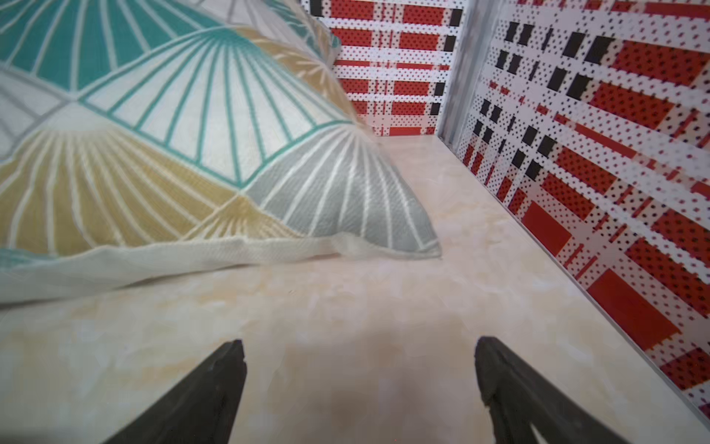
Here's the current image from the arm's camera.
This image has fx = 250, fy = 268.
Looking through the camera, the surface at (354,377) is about 17.2 cm away.
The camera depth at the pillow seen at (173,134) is 11.6 cm.
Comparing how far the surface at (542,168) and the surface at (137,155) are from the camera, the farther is the surface at (542,168).
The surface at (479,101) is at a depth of 43.0 cm.
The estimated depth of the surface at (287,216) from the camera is 12.4 cm.
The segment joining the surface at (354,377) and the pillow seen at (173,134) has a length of 17.3 cm.
